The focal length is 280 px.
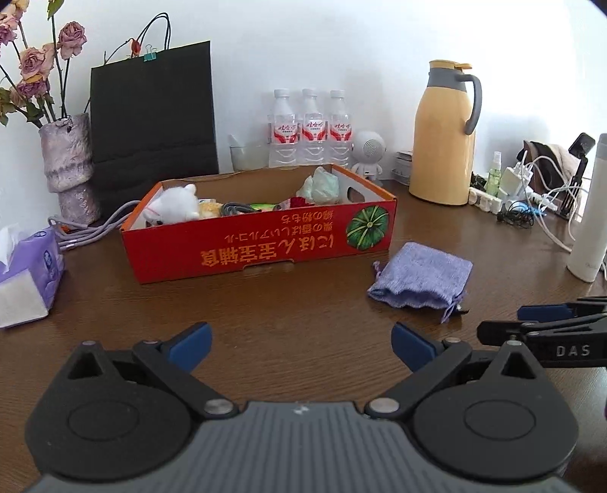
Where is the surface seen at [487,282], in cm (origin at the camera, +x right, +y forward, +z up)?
(22.4, 28.9, -3.5)

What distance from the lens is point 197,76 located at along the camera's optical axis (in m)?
0.40

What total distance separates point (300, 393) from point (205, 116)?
46.1 cm

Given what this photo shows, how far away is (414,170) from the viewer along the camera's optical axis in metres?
0.56

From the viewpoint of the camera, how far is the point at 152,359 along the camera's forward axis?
76mm

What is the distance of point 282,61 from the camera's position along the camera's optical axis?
51.9cm

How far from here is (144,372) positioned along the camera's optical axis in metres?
0.08

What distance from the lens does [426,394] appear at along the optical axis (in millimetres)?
62

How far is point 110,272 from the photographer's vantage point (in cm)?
31.4

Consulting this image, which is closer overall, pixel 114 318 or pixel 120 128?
pixel 114 318

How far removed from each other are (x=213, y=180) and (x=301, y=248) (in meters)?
0.25

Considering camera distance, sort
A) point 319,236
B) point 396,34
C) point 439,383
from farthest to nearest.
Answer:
point 396,34 → point 319,236 → point 439,383

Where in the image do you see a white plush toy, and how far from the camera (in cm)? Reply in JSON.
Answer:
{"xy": [175, 206], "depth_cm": 26.6}

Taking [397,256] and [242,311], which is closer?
[242,311]

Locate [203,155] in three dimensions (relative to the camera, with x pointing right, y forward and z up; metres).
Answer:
(-0.180, 0.474, 0.178)

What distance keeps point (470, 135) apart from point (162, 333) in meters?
0.61

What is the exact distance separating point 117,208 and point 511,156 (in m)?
1.22

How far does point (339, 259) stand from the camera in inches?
13.47
